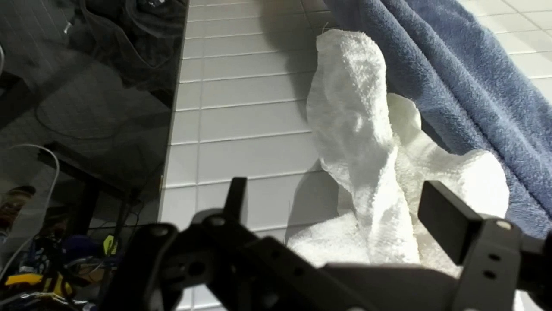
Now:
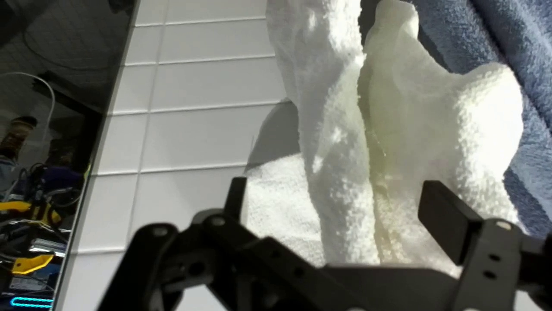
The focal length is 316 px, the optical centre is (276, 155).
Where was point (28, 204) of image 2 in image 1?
[40, 276]
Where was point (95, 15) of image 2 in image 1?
[106, 90]
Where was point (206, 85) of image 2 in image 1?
[243, 160]
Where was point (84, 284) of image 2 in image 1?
out of view
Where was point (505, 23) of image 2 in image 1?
[484, 115]
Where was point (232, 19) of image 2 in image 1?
[258, 104]
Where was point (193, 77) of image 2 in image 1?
[232, 153]
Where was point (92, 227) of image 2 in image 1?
hidden
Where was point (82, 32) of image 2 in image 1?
[92, 105]
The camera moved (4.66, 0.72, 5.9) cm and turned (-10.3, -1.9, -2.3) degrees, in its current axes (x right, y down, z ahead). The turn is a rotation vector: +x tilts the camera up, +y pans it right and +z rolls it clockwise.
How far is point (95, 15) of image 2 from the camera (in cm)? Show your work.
Same point in image 1: (106, 90)
Lens distortion: small
Corrected for the turn = (106, 90) rotated by (10.3, 1.9, 2.3) degrees = (114, 23)
Parallax in x = 114 − 95 = 19 px
Pixels from centre = 114 − 276 = -162 px
Depth = (focal length × move right − pixels from centre × move ahead) ÷ parallax = (316 × 4.66 − (-162) × 5.9) ÷ 19 = (1472.56 − (-955.8)) ÷ 19 = 2428.36 ÷ 19 = 127.8 cm
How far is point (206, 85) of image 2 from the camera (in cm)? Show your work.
Same point in image 1: (243, 160)
Lens distortion: small
Corrected for the turn = (243, 160) rotated by (10.3, 1.9, 2.3) degrees = (254, 102)
Parallax in x = 254 − 206 = 48 px
Pixels from centre = 254 − 276 = -22 px
Depth = (focal length × move right − pixels from centre × move ahead) ÷ parallax = (316 × 4.66 − (-22) × 5.9) ÷ 48 = (1472.56 − (-129.8)) ÷ 48 = 1602.36 ÷ 48 = 33.4 cm
